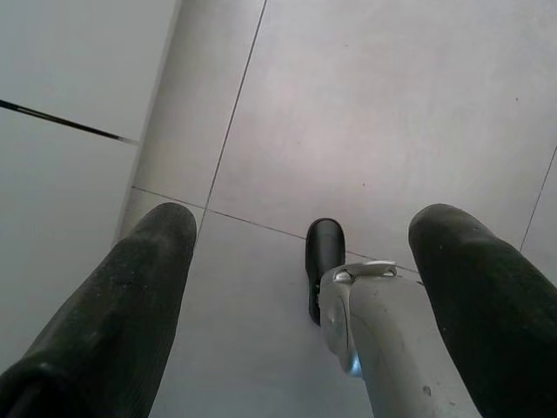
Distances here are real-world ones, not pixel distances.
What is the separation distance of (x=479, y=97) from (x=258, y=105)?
394 mm

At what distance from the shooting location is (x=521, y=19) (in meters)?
0.621

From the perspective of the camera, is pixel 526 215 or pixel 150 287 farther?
pixel 526 215

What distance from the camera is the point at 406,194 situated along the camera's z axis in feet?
2.100

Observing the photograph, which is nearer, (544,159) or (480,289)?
(480,289)

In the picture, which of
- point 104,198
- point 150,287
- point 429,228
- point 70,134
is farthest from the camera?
point 104,198

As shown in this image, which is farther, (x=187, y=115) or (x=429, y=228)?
(x=187, y=115)

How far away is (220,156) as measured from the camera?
643mm

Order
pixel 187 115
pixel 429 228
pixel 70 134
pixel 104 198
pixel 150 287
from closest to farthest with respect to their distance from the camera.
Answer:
pixel 150 287, pixel 429 228, pixel 70 134, pixel 104 198, pixel 187 115

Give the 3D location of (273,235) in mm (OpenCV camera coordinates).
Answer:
(-14, 50, 653)

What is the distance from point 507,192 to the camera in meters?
0.641

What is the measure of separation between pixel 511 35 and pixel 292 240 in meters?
0.531

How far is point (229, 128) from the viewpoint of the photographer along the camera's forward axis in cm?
63.8

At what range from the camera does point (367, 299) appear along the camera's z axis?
26.8 centimetres

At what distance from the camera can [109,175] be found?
52.3 cm

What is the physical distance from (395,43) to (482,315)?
2.154ft

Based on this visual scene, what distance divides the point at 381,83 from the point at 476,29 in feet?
0.629

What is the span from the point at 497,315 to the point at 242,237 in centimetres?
60.2

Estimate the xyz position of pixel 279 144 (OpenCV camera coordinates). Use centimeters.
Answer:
(-0.3, -11.4, 63.8)

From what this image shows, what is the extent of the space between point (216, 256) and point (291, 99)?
0.317 meters

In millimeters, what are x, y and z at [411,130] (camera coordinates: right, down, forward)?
(231, -139, 630)

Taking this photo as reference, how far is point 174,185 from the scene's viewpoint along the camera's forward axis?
65.3 cm

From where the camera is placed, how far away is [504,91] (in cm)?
62.9
